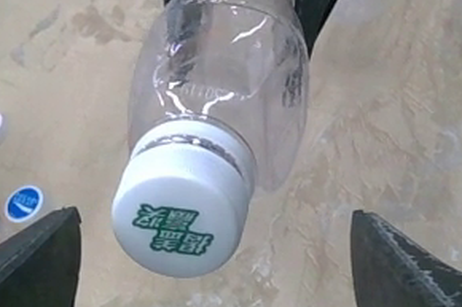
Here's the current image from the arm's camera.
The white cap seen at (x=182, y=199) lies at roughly 13 cm from the camera.
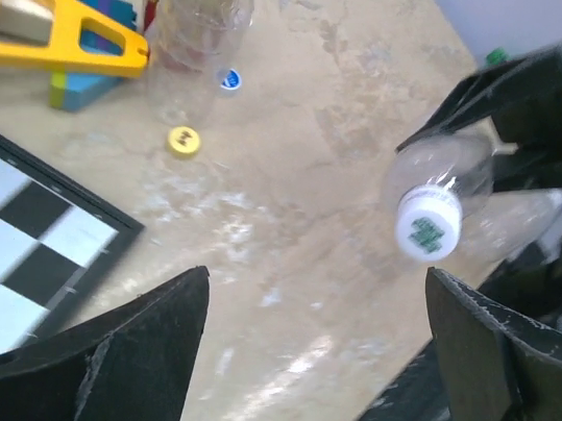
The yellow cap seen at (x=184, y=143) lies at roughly 38 cm from the camera.
